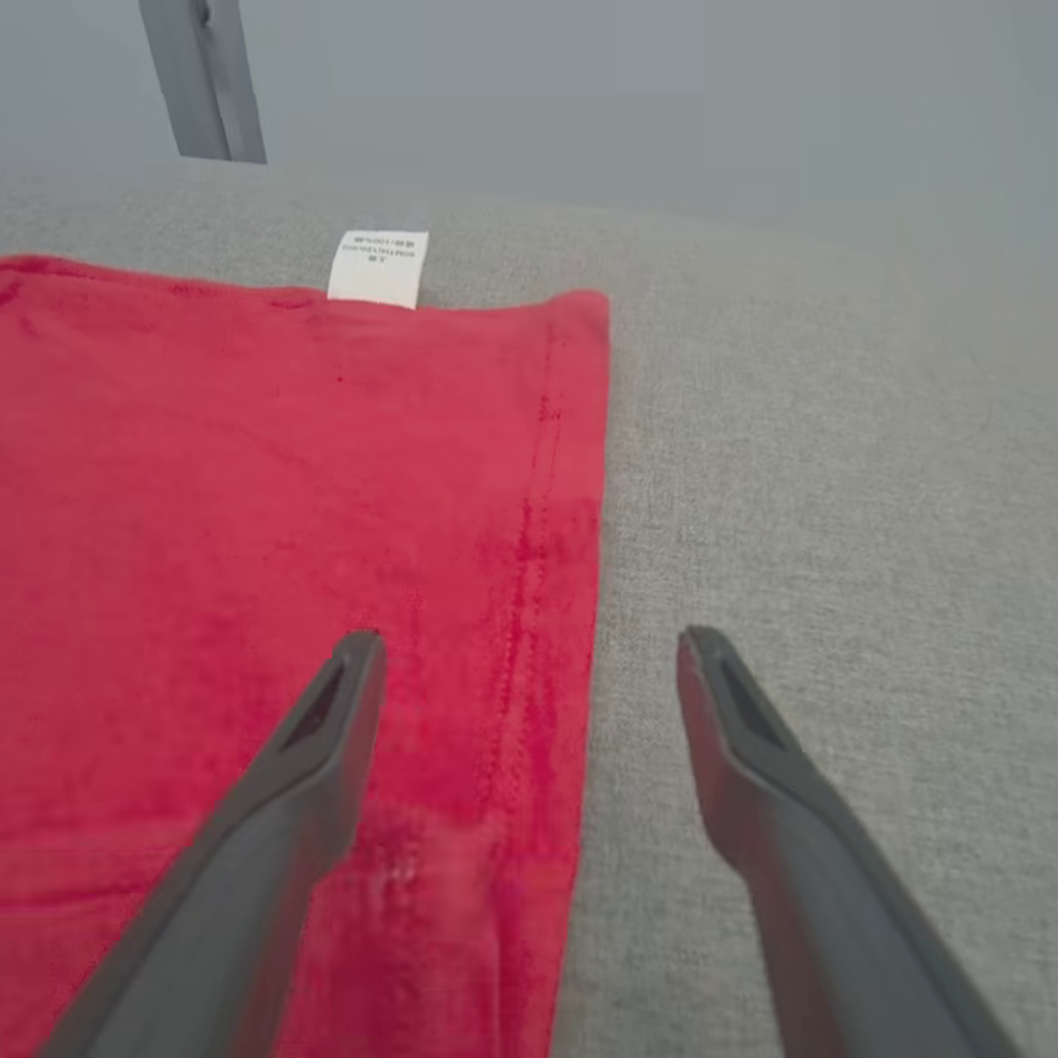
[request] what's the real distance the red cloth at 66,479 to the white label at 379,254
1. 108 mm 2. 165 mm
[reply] 1.
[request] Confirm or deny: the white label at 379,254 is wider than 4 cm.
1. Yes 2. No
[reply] 2.
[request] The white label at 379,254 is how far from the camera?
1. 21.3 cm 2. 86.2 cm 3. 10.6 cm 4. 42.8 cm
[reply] 1.
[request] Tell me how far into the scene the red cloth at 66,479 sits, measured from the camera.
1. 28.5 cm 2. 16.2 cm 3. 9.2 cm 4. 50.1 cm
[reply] 2.
